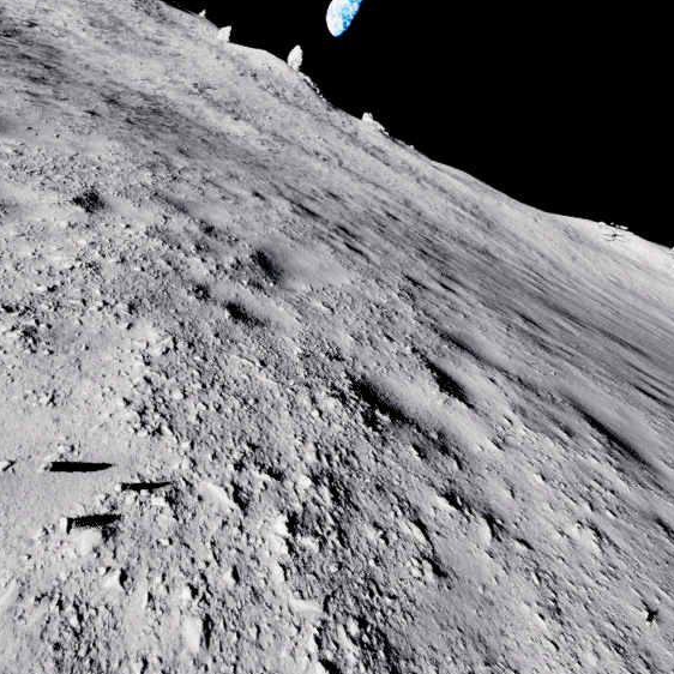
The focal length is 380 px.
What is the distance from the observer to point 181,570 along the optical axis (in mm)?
1422

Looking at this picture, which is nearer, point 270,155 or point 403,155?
point 270,155

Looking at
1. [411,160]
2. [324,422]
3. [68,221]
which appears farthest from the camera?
[411,160]

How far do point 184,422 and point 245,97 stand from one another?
35.6 m

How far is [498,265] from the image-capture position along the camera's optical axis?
52.3 feet

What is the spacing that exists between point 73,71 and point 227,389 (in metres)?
16.4

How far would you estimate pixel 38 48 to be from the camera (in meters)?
14.2

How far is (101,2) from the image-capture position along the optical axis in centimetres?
4032

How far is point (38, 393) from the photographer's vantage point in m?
1.81

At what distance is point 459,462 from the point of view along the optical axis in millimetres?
2695

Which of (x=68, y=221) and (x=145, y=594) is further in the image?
(x=68, y=221)

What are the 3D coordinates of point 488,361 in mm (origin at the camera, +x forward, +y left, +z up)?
(4584, -1777, -288)

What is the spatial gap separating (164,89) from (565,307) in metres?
22.7

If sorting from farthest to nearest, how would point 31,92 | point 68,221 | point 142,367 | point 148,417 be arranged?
point 31,92 → point 68,221 → point 142,367 → point 148,417

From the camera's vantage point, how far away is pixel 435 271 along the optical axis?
8.50 meters

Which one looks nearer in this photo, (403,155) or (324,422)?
(324,422)

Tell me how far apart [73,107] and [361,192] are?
12.6 meters

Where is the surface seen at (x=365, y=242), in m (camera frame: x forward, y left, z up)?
(7.97, -0.57, 1.95)

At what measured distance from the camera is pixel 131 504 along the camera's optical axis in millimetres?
1550

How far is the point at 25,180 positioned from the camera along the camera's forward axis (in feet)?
12.6

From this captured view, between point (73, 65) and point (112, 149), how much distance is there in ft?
42.0

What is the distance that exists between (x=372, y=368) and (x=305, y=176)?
13.5 m

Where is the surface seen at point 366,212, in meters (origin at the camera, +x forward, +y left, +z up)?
(13.08, -0.98, 4.22)
